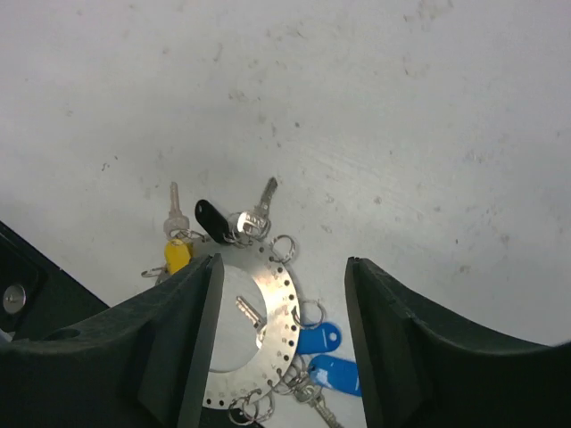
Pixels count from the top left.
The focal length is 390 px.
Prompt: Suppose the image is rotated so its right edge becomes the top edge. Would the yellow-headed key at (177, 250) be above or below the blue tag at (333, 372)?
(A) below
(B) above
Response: A

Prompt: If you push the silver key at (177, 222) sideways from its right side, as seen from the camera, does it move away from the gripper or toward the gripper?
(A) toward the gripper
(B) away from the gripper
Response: B

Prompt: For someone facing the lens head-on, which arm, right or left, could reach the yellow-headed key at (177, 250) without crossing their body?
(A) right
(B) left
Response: A

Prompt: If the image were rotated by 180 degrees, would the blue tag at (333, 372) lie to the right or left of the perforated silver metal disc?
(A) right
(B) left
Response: B

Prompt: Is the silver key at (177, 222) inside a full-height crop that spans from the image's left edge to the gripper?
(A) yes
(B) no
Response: A

